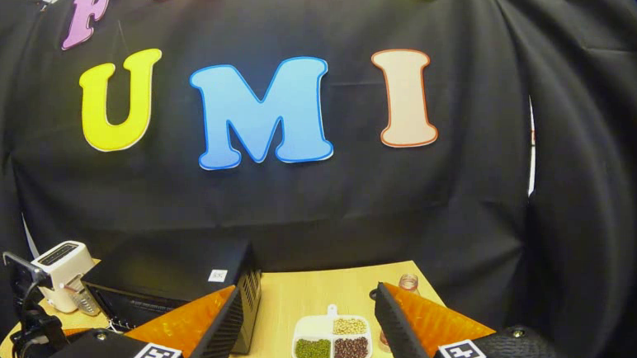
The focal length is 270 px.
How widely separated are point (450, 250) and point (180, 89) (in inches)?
35.29

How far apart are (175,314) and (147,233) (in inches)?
27.88

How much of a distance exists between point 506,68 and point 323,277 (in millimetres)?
852

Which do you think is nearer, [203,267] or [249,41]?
[203,267]

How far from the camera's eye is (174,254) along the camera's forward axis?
0.467 metres

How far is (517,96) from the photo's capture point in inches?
21.57

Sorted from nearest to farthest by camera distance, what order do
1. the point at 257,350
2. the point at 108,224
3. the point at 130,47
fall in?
1. the point at 257,350
2. the point at 130,47
3. the point at 108,224

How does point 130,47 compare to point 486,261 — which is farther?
point 486,261

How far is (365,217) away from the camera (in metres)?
0.672

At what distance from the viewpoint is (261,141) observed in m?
0.618

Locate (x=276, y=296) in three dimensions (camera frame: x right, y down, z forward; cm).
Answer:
(-10.2, 33.2, 58.8)

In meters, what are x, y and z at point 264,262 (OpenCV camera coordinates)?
(-0.149, 0.266, 0.690)

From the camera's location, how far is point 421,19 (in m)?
0.564

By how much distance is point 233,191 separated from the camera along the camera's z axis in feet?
2.110

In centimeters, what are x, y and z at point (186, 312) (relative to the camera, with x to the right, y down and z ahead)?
(-6.4, 7.5, 10.2)

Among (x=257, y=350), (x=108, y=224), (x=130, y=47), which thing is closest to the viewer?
(x=257, y=350)

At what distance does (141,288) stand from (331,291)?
0.438 m

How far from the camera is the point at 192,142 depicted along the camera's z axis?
23.82 inches

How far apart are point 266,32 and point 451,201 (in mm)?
713

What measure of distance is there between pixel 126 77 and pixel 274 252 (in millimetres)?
694

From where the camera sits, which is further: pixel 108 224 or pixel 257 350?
pixel 108 224

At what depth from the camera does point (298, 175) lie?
0.641 m

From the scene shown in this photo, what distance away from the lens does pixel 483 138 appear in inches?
24.09
